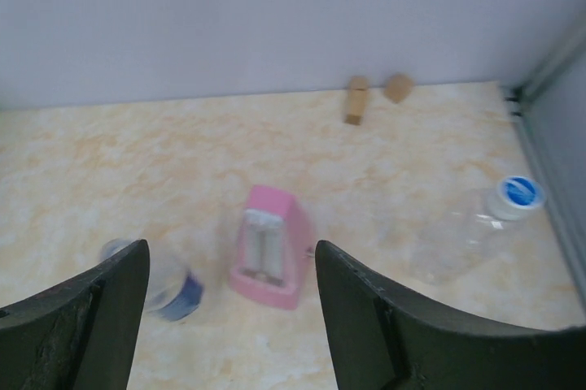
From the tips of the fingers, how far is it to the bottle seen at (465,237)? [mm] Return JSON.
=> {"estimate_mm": 292}
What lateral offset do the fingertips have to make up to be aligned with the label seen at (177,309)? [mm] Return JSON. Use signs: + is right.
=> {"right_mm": -61}
